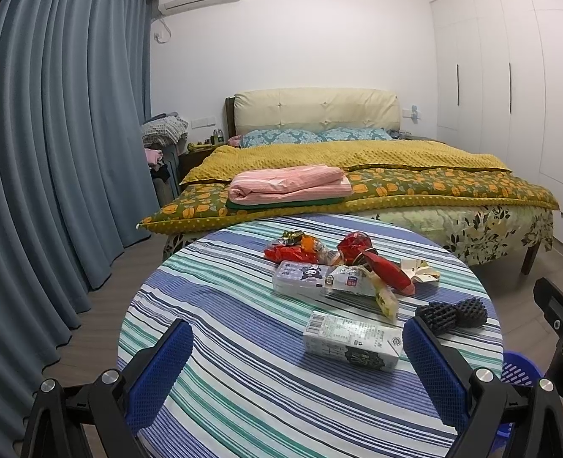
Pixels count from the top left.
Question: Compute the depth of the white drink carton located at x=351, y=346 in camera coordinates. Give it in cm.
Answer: around 26.5 centimeters

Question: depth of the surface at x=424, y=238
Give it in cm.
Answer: around 56.6 centimeters

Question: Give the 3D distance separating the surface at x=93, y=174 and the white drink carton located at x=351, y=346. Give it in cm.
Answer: around 177.6 centimeters

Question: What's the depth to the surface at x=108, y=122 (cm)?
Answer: around 140.9 centimeters

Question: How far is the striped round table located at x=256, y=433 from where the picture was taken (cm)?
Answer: around 21.2 centimeters

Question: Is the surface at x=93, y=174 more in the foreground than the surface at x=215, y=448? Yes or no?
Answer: no

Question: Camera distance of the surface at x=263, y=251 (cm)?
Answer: around 56.9 centimeters

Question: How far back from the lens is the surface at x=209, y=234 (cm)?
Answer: around 66.9 centimeters

